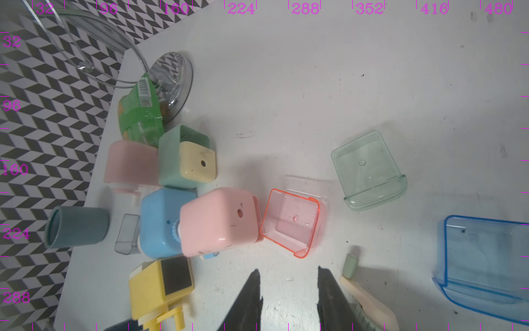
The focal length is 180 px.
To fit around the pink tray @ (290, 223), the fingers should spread 7.1 cm.
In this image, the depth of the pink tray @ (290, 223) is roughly 21.5 cm.
